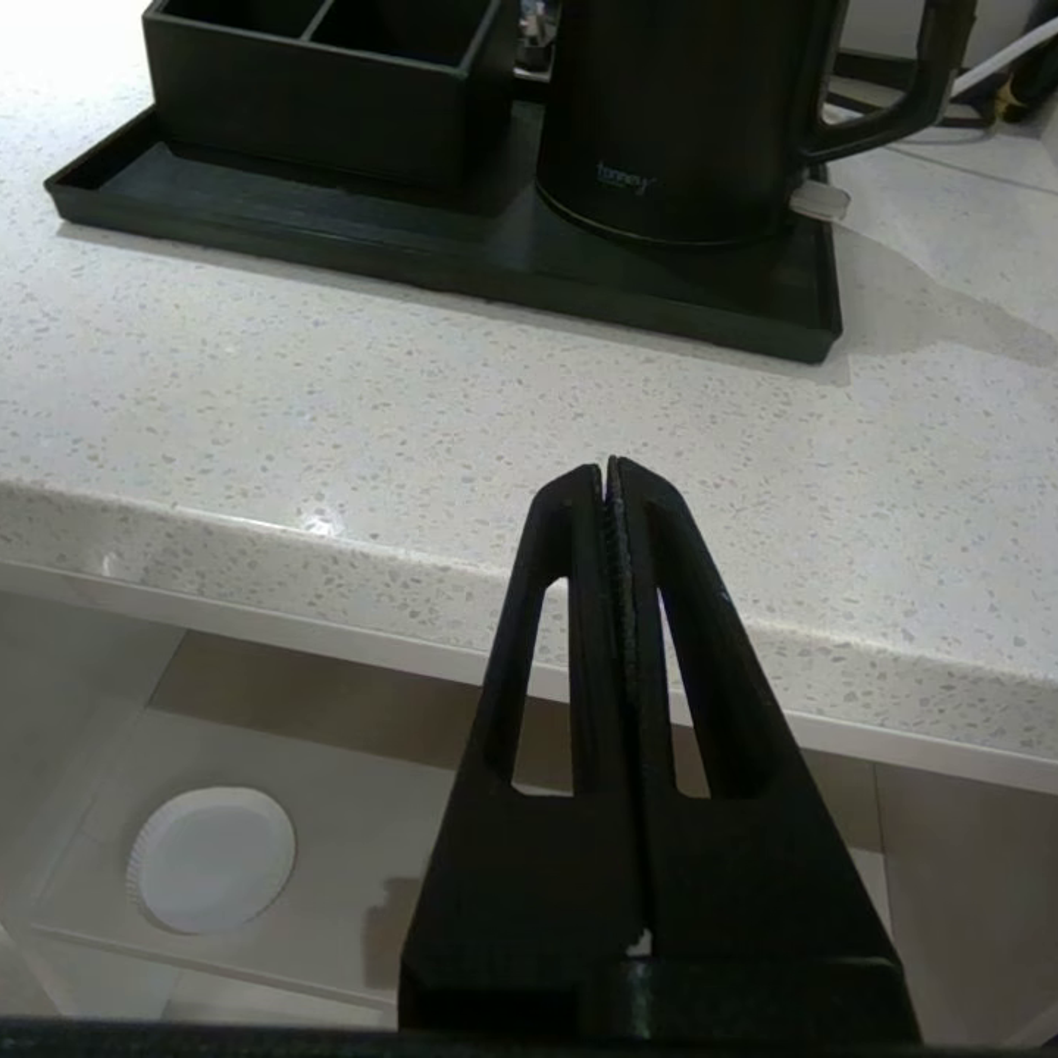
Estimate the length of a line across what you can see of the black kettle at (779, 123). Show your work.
Real size ~ 18.0 cm
Endpoints: (544, 123), (932, 123)
Size in pixels = 932 - 544 = 388 px
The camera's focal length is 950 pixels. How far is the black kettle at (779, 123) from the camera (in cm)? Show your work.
Distance from the camera = focal length * real size / size in pixels = 950 * 18.0 / 388 = 44.1 cm
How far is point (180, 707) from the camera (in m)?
0.711
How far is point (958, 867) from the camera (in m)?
0.566
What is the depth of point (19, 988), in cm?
101.0
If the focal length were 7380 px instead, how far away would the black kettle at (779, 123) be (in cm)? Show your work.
Distance from the camera = focal length * real size / size in pixels = 7380 * 18.0 / 388 = 342.4 cm
